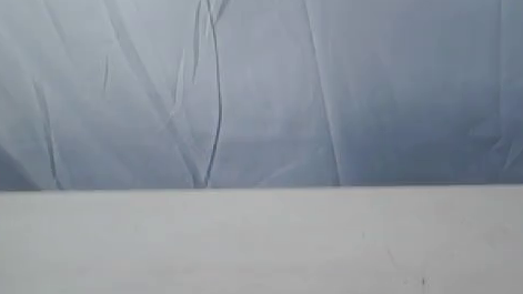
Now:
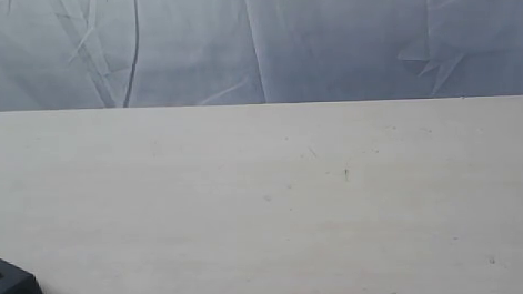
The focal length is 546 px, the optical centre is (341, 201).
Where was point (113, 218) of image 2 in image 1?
out of view
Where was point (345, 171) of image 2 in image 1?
[423, 280]
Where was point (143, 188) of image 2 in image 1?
[234, 292]
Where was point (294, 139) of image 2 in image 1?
[371, 235]
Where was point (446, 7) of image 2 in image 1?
[521, 89]
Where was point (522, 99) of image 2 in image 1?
out of view
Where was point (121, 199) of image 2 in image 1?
out of view
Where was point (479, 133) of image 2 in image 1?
out of view
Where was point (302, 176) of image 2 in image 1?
[381, 285]
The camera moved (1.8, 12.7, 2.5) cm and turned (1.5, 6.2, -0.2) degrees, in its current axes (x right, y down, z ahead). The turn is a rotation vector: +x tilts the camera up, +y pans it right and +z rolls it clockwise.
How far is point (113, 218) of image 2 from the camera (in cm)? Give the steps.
In image 1: out of view, so can't triangulate
Estimated depth: about 50.7 cm
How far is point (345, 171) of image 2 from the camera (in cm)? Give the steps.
In image 1: (423, 280)
Lens distortion: small
With the camera's turn undone = (423, 280) rotated by (-1.5, -6.2, 0.2) degrees = (363, 294)
Shift in y = 294 - 171 = 123 px
Pixels from centre = 294 - 201 = 93 px
Depth = (focal length * move down - pixels from centre * move ahead) / shift = (546 * 12.7 - 93 * 2.5) / 123 = (6934.2 - 232.5) / 123 = 6701.7 / 123 = 54.5 cm
